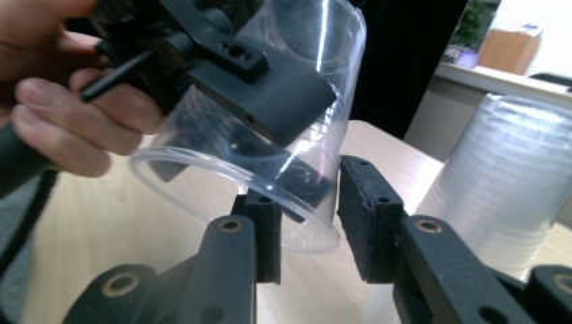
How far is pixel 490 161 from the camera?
14.2cm

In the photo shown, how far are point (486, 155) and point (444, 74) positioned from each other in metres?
1.594

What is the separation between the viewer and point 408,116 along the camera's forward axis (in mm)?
1563

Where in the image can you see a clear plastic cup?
(270, 155)

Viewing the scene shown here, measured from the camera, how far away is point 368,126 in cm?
67.8

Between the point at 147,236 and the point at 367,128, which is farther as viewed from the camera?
the point at 367,128

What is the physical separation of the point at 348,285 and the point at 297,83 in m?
0.239

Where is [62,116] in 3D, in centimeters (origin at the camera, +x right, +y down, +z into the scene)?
(-10.2, -2.1, 13.4)

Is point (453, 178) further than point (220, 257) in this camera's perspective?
Yes

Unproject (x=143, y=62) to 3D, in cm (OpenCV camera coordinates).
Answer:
(-6.1, -4.2, 12.5)

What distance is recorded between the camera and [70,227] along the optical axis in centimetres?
26.8

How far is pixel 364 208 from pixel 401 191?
379 mm

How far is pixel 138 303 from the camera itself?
0.053 m

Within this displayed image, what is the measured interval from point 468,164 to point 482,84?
1.505 metres

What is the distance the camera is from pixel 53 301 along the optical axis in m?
0.205

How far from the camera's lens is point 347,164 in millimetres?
105

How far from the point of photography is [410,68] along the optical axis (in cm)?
141.5

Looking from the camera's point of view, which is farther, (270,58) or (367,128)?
(367,128)
